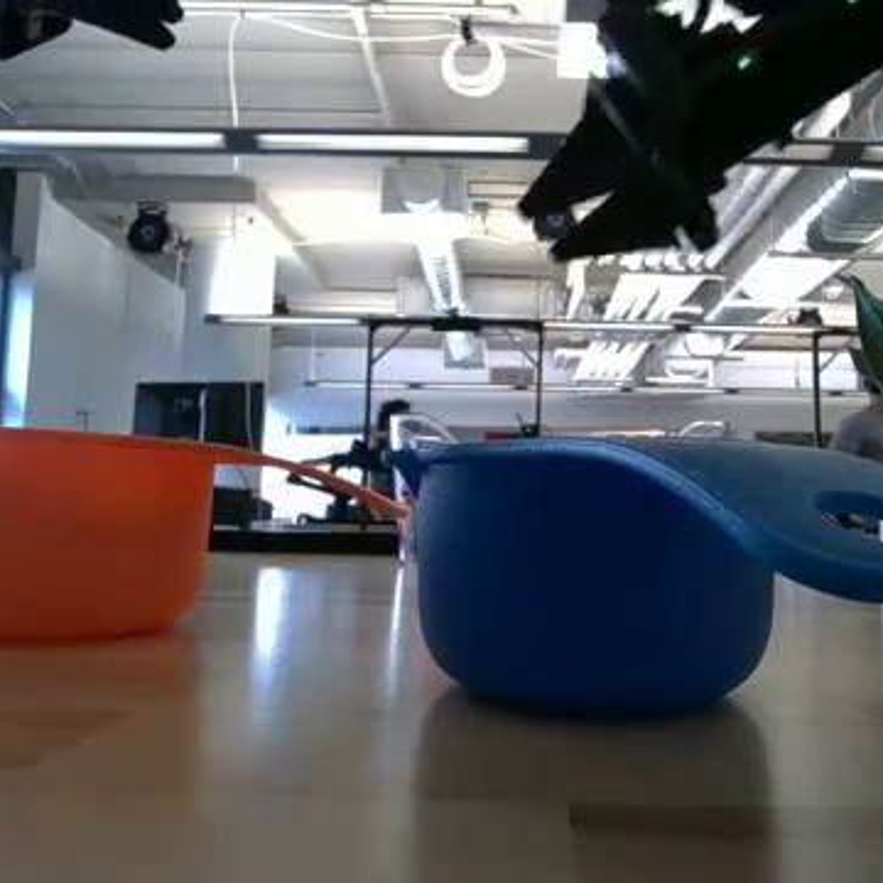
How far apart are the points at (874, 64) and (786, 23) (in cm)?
5.3
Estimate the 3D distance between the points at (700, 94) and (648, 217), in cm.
8.1
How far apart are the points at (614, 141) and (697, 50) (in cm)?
6.8
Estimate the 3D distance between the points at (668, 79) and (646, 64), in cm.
1.3
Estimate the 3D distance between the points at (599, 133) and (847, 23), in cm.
13.1
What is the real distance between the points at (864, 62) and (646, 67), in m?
0.135
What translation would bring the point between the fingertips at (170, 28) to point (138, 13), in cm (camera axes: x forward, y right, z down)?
0.1, -1.7, -0.8
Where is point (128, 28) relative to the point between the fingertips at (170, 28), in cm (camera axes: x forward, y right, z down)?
0.0, -2.2, 0.0
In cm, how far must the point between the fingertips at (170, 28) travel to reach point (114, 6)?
3.0
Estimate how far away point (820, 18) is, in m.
0.397
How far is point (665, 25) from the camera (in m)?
0.420
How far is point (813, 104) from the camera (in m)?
0.418
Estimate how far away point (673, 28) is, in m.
0.420
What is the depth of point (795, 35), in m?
0.400
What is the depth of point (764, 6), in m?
0.433
